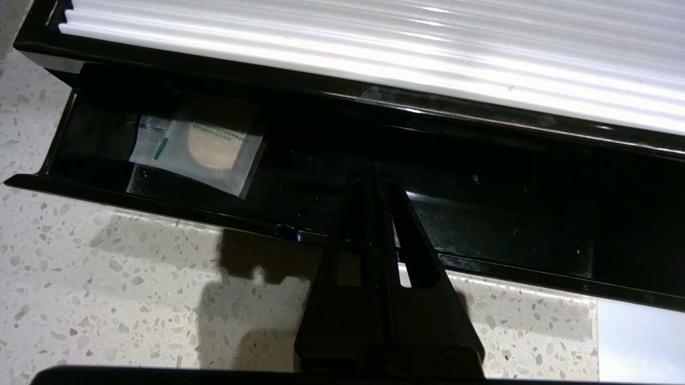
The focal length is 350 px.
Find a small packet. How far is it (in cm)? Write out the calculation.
Pixel: (207, 148)
Endpoints: (170, 123), (257, 154)
Apparent span = sqrt((257 - 170)**2 + (154 - 123)**2) = 92 px
Actual span ~ 3.7 cm
Depth = focal length * actual span / apparent span = 350 * 3.7 / 92 = 14.1 cm
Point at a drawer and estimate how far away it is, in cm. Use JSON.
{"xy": [541, 233], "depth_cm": 14.5}
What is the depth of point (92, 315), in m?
0.14
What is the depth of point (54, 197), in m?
0.16
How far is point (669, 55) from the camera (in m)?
0.10
